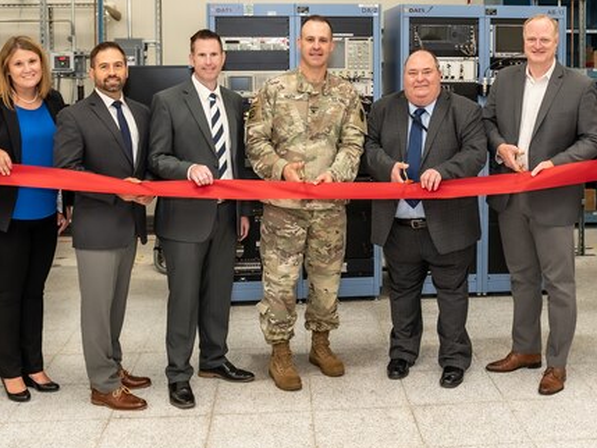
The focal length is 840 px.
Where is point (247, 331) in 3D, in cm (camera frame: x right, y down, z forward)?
(-29, 63, 508)

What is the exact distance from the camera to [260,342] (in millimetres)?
4848

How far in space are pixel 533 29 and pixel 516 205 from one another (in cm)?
81

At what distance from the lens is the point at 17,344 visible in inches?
158

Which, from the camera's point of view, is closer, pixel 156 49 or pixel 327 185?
pixel 327 185

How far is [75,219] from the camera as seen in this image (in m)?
3.70

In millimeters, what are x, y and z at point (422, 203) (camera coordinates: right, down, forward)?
(580, -94, 3919)

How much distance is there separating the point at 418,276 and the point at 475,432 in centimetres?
86

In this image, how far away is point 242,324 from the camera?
524 cm

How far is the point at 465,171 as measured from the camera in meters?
3.83

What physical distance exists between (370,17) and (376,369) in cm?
250

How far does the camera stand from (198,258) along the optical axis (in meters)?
3.86

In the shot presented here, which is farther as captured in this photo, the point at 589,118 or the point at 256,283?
the point at 256,283

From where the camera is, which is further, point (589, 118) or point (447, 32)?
point (447, 32)

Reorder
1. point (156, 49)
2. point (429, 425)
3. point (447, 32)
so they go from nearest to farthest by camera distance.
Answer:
point (429, 425), point (447, 32), point (156, 49)

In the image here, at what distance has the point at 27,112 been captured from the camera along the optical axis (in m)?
3.82

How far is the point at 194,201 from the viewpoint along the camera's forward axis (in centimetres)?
379

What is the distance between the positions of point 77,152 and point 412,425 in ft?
5.93

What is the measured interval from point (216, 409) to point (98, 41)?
18.9 ft

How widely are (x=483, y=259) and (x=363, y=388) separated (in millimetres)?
2101

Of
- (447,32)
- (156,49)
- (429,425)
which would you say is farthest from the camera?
(156,49)

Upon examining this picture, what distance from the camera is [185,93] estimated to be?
380 centimetres

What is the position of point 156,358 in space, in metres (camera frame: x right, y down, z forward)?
(-0.74, 0.71, 4.64)
